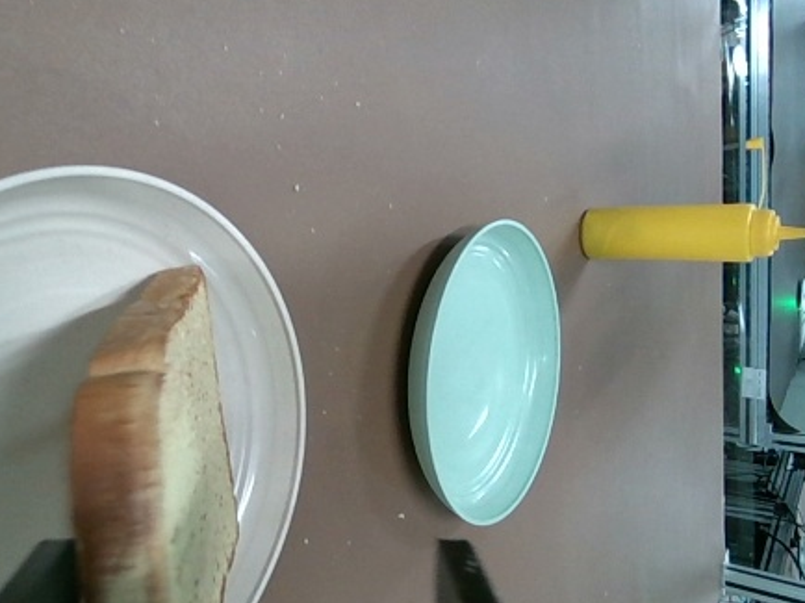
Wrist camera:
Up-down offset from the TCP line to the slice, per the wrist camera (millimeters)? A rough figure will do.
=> up by 33 mm
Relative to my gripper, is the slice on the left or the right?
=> left
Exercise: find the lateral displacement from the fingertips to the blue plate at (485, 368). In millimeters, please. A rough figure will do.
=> right by 139 mm
